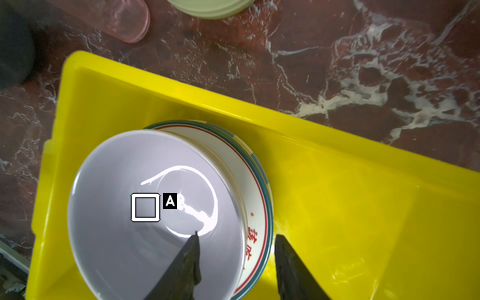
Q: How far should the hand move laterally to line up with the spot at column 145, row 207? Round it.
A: left by 0.10 m
